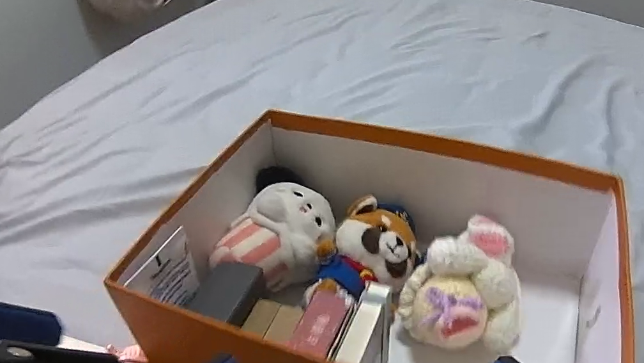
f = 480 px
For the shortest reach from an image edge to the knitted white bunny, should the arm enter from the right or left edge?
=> right
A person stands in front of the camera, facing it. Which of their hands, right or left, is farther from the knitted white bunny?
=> right
